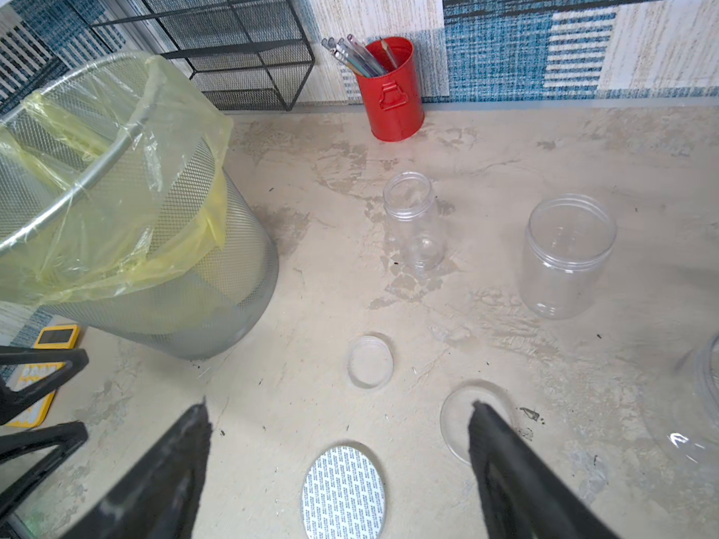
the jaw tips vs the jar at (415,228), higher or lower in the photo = lower
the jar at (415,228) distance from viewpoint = 37.7 cm
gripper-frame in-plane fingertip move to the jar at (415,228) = right by 7.9 cm and down by 7.8 cm
